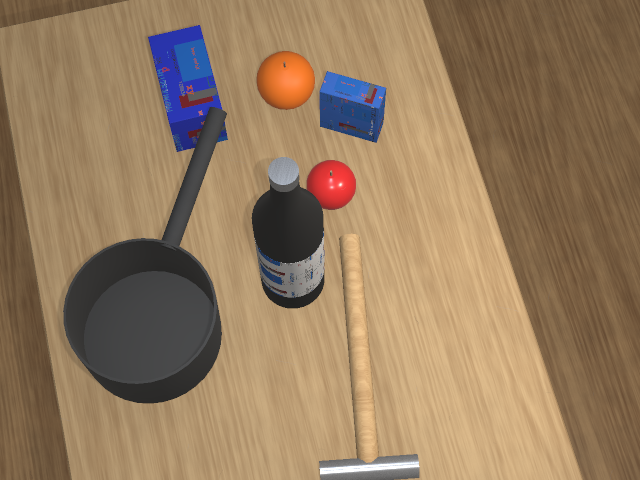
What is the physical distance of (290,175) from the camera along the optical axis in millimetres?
1169

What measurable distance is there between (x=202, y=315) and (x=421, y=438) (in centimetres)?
29.4

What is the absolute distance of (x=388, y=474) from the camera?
1.34 meters

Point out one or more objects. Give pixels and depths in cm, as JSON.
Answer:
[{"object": "pot", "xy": [150, 303], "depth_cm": 143.6}, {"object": "bottle", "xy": [289, 238], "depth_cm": 125.1}]

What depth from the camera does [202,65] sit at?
57.96 inches

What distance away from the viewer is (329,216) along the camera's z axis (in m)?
1.48

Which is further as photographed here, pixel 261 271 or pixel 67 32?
pixel 67 32

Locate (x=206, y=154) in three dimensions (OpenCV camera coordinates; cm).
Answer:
(-13.0, -9.8, 138.8)

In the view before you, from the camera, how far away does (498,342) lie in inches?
55.81

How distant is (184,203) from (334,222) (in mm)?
201

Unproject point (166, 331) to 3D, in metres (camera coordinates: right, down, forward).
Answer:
(-0.181, 0.108, 1.422)

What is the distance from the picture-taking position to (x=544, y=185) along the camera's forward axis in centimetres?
240.2

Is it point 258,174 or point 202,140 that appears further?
point 258,174

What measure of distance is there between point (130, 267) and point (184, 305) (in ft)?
0.26

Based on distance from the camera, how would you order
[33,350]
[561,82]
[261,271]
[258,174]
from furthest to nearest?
[561,82] > [33,350] > [258,174] > [261,271]

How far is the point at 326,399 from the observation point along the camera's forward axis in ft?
4.57

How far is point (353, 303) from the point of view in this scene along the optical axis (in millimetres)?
1411

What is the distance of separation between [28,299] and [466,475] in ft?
3.98
